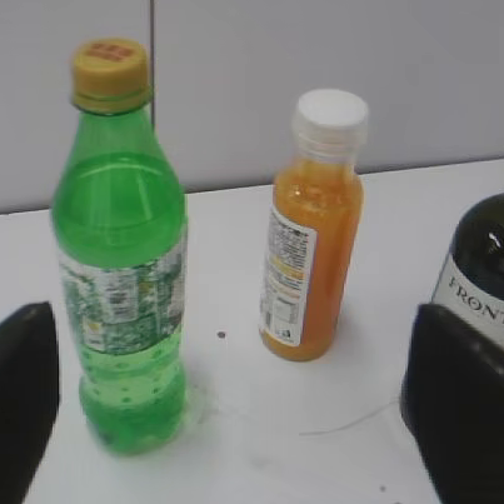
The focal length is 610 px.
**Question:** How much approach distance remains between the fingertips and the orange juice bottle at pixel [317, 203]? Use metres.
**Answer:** 0.187 metres.

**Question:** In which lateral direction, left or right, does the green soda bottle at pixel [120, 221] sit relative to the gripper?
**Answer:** Left.

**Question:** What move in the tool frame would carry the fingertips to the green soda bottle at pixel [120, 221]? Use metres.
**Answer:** Left by 0.044 metres / down by 0.026 metres / forward by 0.122 metres.

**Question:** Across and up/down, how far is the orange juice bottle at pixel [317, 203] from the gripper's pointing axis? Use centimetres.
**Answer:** Right by 4.5 centimetres / down by 4.4 centimetres.

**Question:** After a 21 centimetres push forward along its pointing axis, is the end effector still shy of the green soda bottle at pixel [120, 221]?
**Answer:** No.

